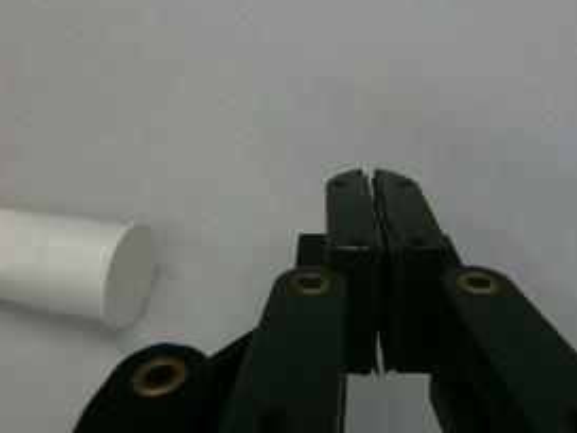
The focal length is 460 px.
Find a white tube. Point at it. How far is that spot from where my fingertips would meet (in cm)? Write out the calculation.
Where the fingertips would meet: at (364, 204), depth: about 11.2 cm
White tube: at (15, 260), depth: about 10.9 cm
Ahead = object depth - fingertip depth = 10.9 - 11.2 = -0.3 cm
Right of the fingertips: about -8.3 cm
Down from the fingertips: about 1.3 cm
Straight-line distance = sqrt(ahead^2 + right^2 + down^2) = sqrt((-0.3)^2 + (-8.3)^2 + 1.3^2) = 8.4 cm
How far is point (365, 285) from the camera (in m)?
0.076
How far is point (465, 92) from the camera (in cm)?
17.3
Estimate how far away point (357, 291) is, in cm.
7.6
